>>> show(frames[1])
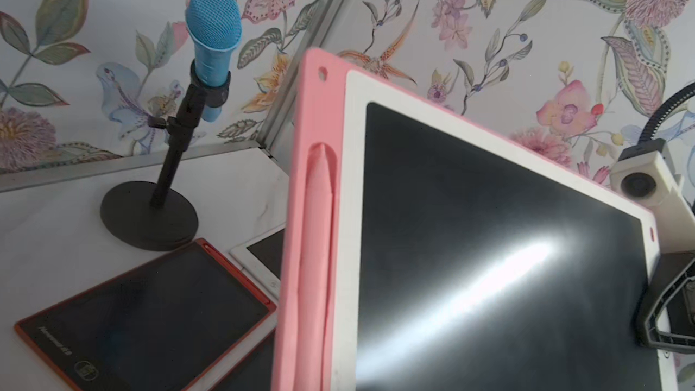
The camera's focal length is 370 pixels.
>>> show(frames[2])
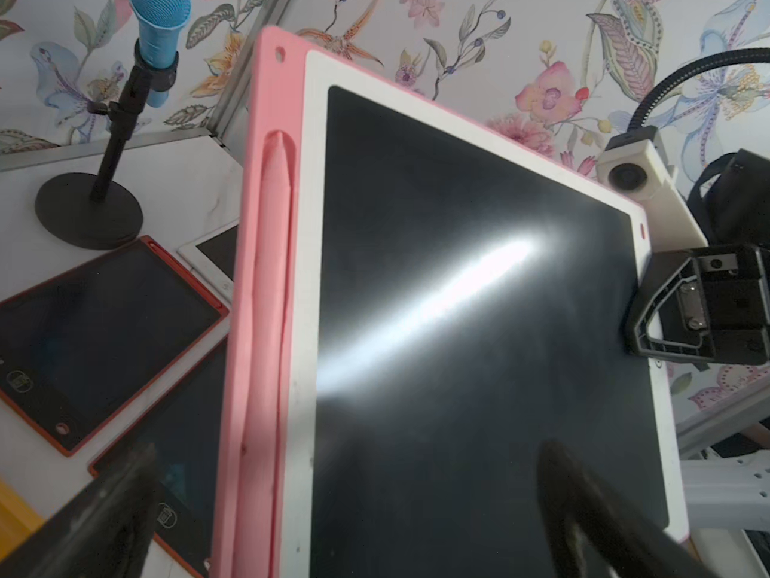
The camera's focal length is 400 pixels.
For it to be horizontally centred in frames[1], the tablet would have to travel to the right.
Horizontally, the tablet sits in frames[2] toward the left.
